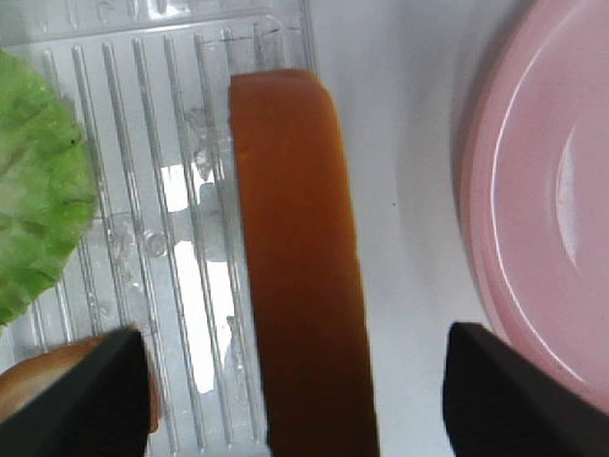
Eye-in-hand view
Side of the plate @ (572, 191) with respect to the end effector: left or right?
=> right
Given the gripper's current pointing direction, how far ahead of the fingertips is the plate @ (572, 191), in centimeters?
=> 11.5
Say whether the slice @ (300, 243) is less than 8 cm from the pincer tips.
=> yes
